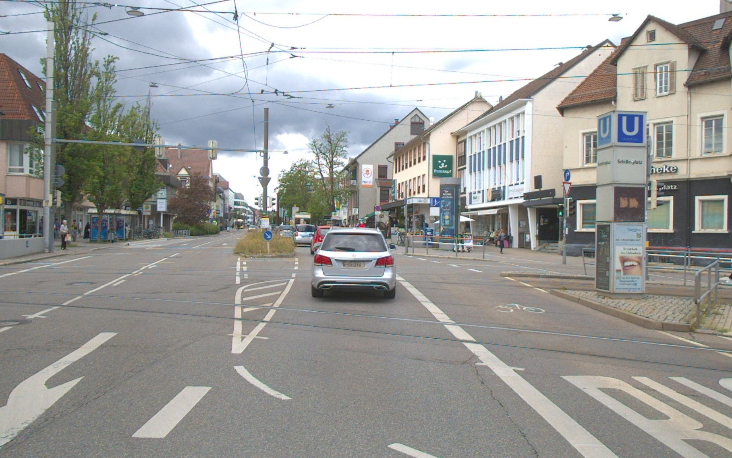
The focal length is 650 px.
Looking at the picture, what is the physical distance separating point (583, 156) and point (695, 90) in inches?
288

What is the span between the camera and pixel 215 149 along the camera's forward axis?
122ft

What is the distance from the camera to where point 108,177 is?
168 feet

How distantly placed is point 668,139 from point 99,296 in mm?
33118

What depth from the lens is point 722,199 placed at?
3243cm

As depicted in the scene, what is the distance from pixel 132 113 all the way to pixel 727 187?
52.0 metres

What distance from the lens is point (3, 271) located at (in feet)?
74.6

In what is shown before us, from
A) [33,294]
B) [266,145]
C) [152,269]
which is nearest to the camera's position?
[33,294]

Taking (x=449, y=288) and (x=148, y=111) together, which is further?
(x=148, y=111)

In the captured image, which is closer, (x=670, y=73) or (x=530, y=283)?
(x=530, y=283)

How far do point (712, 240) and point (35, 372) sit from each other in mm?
33140

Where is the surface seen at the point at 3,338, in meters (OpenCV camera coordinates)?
(-5.15, 1.48, 9.27)

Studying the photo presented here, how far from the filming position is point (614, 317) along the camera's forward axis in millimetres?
11804

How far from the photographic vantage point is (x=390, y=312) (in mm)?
12288

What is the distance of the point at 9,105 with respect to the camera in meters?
49.3

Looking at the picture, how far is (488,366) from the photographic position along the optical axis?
7.44m

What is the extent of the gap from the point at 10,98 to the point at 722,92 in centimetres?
4820

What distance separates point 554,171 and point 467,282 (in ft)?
97.6

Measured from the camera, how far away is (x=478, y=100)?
62.6 m

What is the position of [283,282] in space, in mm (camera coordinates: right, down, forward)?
(-2260, 1390, 17713)

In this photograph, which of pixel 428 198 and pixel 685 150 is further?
pixel 428 198

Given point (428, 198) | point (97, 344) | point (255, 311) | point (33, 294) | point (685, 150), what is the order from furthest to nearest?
point (428, 198)
point (685, 150)
point (33, 294)
point (255, 311)
point (97, 344)

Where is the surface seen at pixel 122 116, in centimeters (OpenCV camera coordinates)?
(-2144, -945, 5742)
